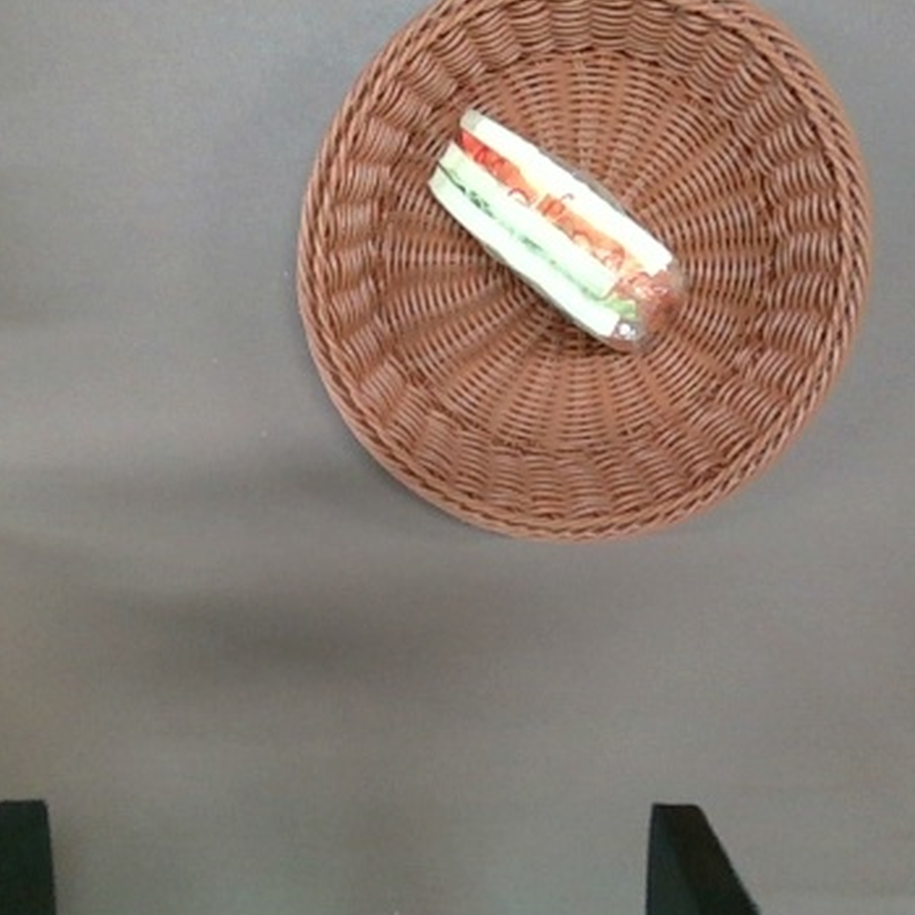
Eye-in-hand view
Prompt: The sandwich right of jaws?
A: Yes
B: No
Response: A

Prompt: Along the horizontal axis of the image, is the sandwich left or right of the round reddish-brown basket at (377, 354)?
A: left
B: right
Response: B

